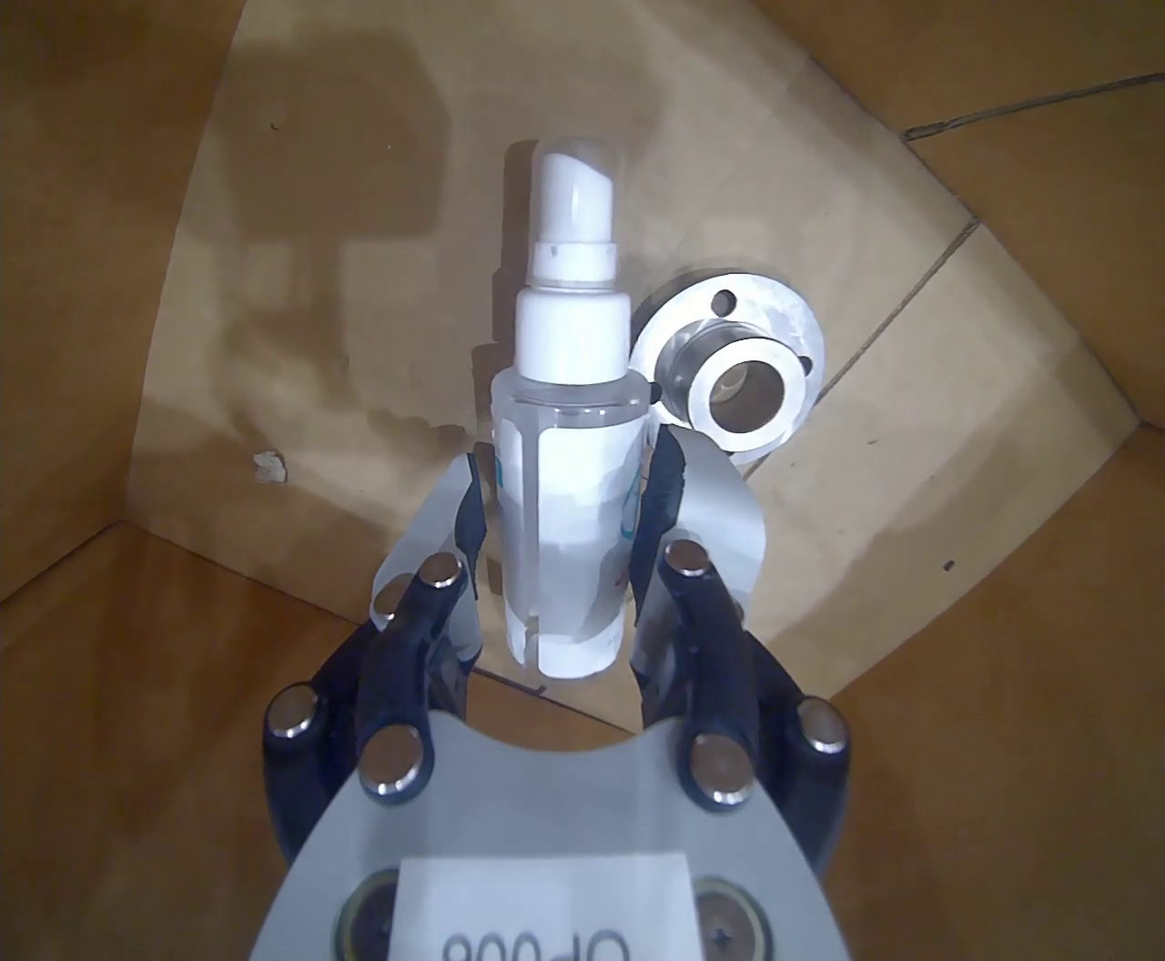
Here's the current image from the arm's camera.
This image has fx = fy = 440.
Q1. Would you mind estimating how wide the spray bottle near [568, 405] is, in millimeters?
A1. ~35 millimeters

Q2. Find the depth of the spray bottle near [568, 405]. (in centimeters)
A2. ~9.1 centimeters

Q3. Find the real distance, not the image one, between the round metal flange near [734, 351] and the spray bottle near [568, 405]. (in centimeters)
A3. ~4.4 centimeters

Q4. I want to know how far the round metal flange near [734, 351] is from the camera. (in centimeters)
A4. ~10.3 centimeters

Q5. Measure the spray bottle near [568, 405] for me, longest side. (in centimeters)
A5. ~12.7 centimeters

